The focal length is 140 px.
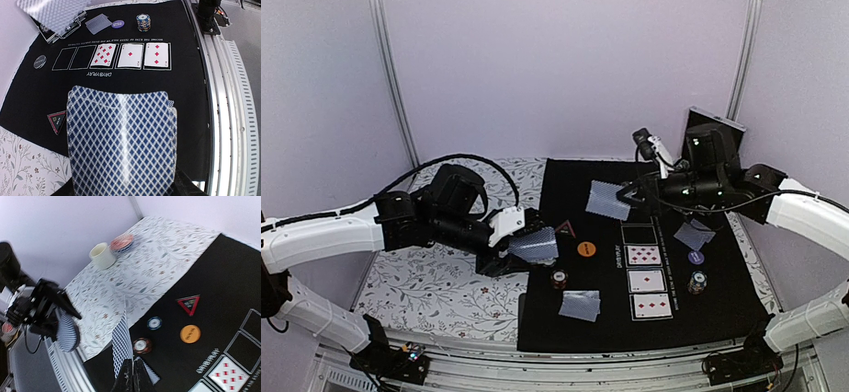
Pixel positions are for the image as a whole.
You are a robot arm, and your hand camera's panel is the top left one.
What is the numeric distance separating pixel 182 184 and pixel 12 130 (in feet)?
1.704

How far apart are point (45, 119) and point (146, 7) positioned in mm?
536

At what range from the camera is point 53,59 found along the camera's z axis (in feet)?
1.445

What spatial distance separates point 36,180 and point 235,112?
537mm

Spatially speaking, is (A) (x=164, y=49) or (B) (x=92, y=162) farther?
(A) (x=164, y=49)

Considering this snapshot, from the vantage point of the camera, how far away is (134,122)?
0.237 ft

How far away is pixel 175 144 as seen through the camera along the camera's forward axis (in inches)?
2.86

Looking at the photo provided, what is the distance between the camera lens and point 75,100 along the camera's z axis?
6.8 centimetres

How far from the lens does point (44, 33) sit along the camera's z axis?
514 mm

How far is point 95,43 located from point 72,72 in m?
0.123

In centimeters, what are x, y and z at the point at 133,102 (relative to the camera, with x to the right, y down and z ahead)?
(0.2, 0.3, 7.6)

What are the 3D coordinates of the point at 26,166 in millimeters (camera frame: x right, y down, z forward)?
(-295, 204, 290)

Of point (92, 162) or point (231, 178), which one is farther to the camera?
point (231, 178)

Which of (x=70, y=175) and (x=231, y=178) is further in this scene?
(x=70, y=175)

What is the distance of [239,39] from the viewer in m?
0.340

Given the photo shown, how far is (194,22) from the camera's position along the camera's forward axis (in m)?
0.399

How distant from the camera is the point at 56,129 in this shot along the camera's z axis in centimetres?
31.6
